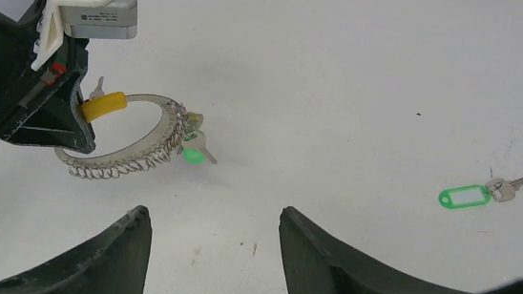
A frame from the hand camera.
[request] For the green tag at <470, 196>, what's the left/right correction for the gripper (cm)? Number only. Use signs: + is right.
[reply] 26.4
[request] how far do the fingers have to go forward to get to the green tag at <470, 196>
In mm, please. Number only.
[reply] 143
